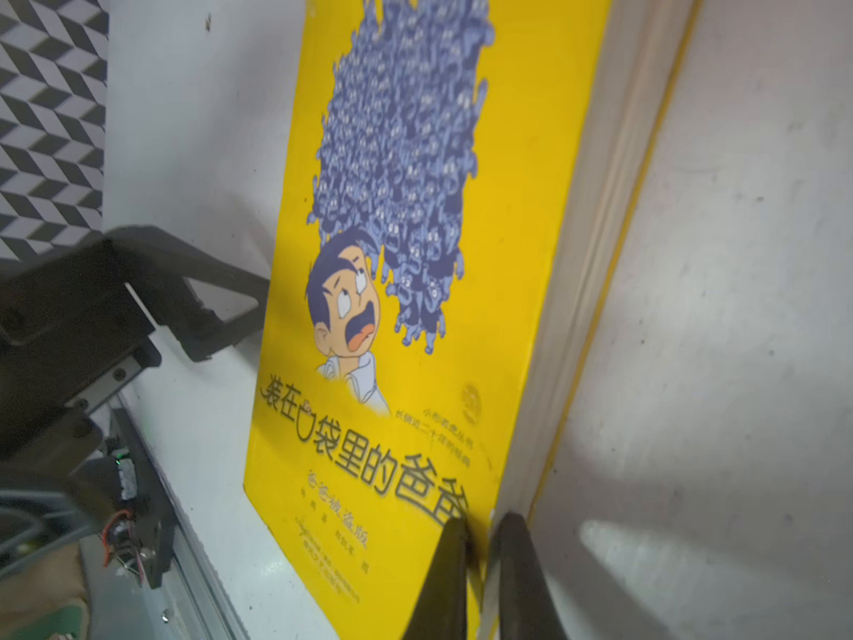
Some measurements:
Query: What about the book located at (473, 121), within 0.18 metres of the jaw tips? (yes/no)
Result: yes
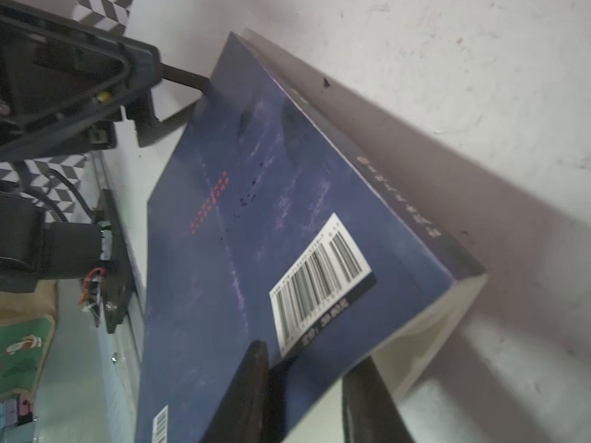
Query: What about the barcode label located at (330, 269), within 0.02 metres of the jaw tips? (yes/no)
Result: no
